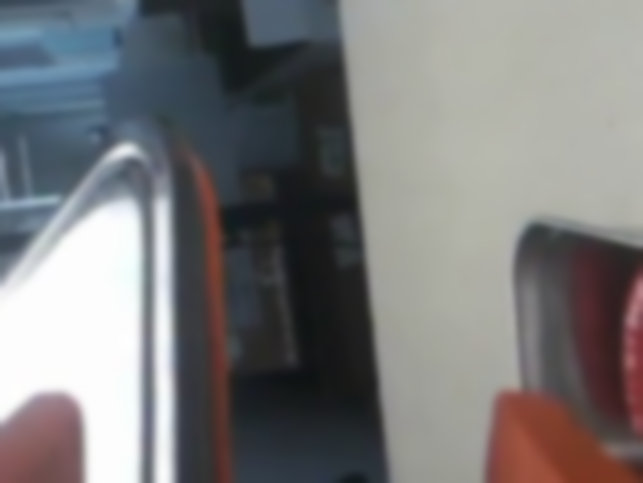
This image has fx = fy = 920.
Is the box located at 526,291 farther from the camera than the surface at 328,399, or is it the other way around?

surface at 328,399

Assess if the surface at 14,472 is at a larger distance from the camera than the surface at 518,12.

No.

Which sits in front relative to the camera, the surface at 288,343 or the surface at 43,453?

surface at 43,453

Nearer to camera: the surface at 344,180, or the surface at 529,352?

surface at 529,352

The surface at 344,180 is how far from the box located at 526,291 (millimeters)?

1583

